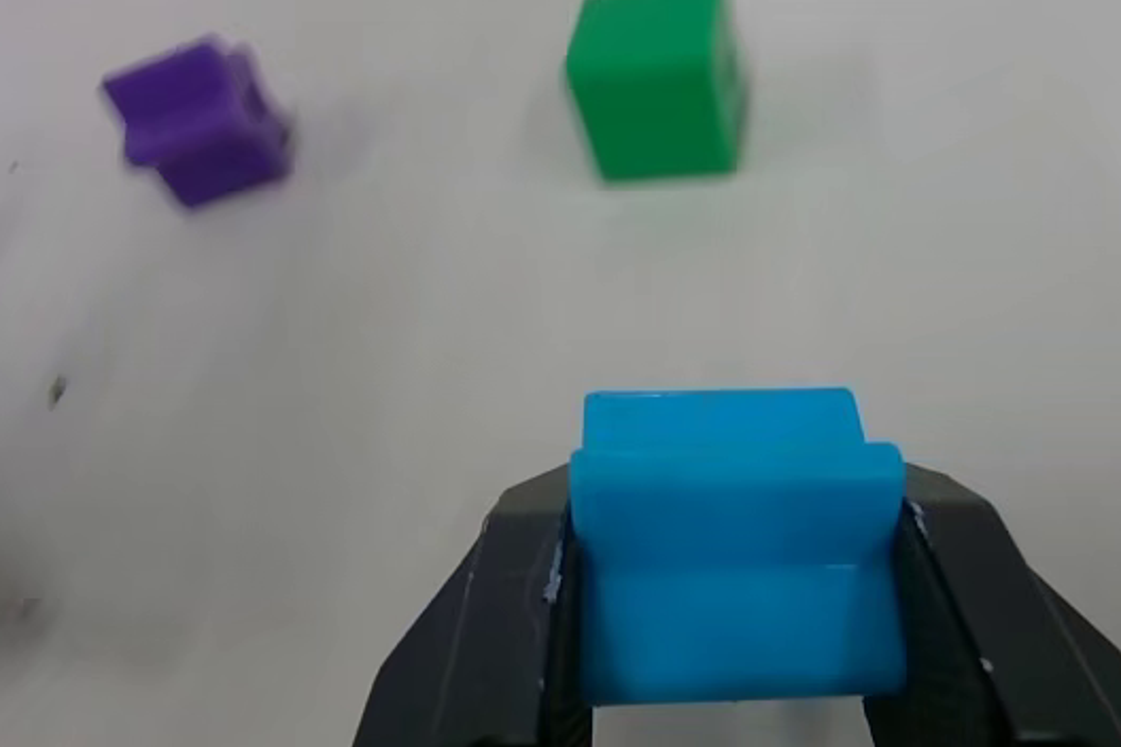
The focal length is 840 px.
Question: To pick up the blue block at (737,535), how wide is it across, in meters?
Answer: 0.029

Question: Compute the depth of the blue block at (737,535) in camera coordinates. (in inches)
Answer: 3.0

